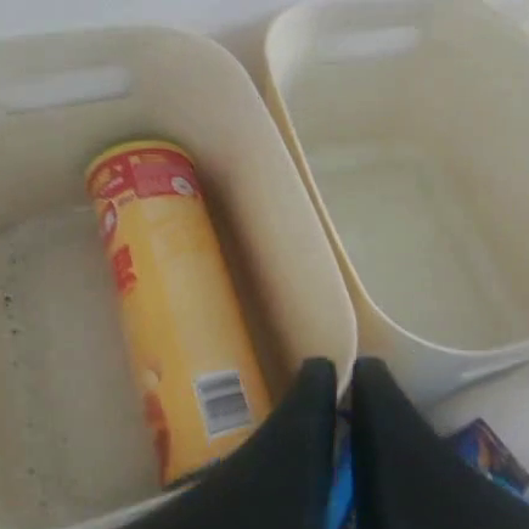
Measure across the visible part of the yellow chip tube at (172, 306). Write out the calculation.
Physical size ≈ 6.4 cm
Endpoints: (122, 320), (233, 290)
Size in pixels = √((233 − 122)² + (320 − 290)²) = 115 px
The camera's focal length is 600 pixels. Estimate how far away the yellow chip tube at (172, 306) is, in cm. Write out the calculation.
Depth = focal length × physical size / size in pixels = 600 × 6.4 / 115 = 33.4 cm
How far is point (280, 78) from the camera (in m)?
0.36
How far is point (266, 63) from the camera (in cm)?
34.0
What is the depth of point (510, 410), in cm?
41.6
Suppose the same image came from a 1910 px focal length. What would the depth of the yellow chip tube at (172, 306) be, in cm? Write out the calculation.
Depth = focal length × physical size / size in pixels = 1910 × 6.4 / 115 = 106.3 cm
